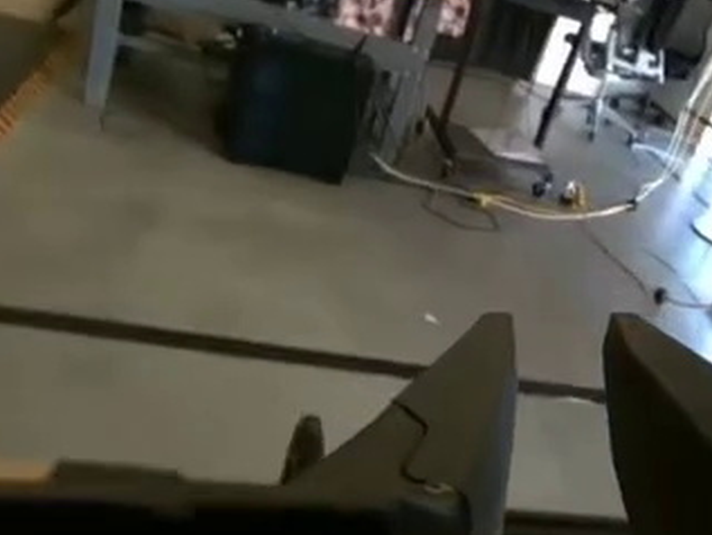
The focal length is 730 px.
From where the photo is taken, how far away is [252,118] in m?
2.821

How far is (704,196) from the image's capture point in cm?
403.4

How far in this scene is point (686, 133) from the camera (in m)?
4.522

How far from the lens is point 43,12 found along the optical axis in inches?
143.26

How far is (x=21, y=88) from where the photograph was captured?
2.843m

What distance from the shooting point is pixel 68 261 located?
2.050 m

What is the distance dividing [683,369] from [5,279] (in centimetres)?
204.0

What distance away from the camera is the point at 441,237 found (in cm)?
280.1

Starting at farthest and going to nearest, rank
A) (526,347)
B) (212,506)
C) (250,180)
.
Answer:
1. (250,180)
2. (526,347)
3. (212,506)

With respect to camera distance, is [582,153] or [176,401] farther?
[582,153]

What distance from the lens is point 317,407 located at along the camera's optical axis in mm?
1815

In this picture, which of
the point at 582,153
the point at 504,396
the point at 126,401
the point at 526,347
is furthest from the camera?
the point at 582,153

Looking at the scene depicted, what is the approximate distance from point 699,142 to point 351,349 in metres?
3.568

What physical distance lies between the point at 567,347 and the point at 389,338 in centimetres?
64.1

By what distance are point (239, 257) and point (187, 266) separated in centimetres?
16.9

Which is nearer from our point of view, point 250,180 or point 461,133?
point 250,180

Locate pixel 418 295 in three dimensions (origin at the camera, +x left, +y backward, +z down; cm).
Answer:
(-21.5, -239.9, 9.1)

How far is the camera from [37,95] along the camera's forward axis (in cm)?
287.2

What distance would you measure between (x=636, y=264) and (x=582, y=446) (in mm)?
1379

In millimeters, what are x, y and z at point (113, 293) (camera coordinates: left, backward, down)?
(606, -1985, 62)

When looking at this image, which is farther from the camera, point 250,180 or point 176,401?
point 250,180

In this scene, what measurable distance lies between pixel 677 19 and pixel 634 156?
88.9 centimetres

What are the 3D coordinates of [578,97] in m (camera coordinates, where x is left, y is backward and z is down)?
(-1.475, -4.606, -1.122)
